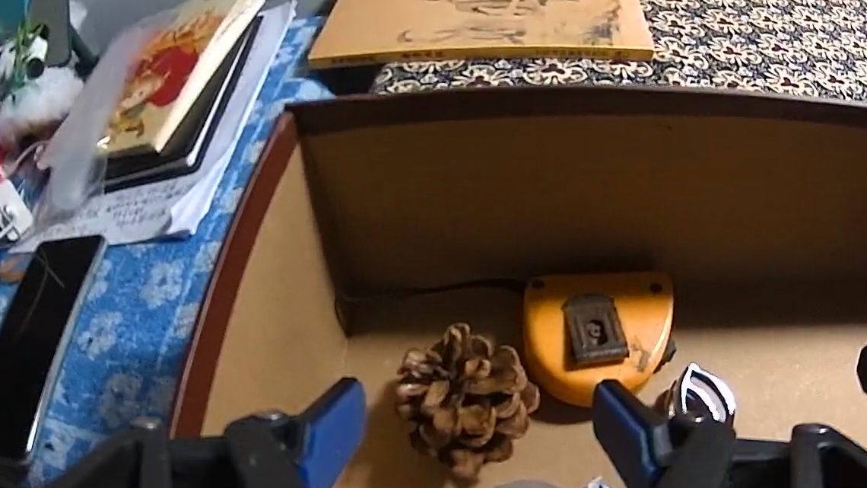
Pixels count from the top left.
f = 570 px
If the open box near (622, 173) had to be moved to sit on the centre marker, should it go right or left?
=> left
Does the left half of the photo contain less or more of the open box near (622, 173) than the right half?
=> less
